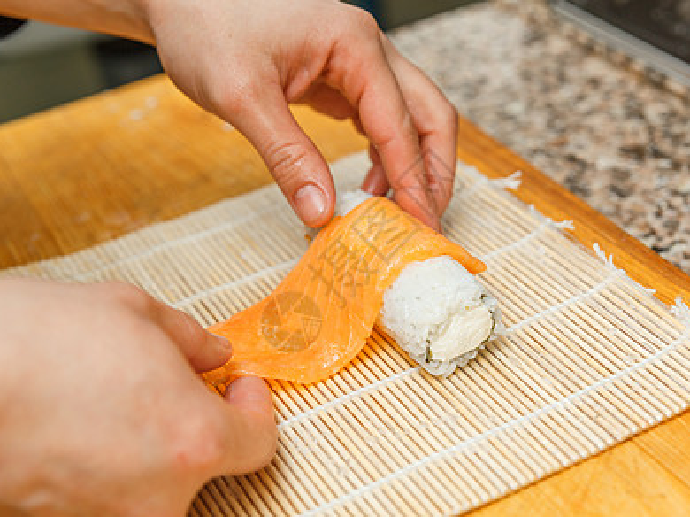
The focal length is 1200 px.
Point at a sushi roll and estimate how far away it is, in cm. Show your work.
Pixel: (363, 298)
Edges: (214, 333), (483, 266)
Size in pixels = √((483 - 214)² + (333 - 266)²) = 277 px
Physical size ≈ 11.5 cm
Depth = focal length × physical size / size in pixels = 1200 × 11.5 / 277 = 49.8 cm
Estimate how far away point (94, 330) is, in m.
0.413
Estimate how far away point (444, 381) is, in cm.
48.4
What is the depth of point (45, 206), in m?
0.652
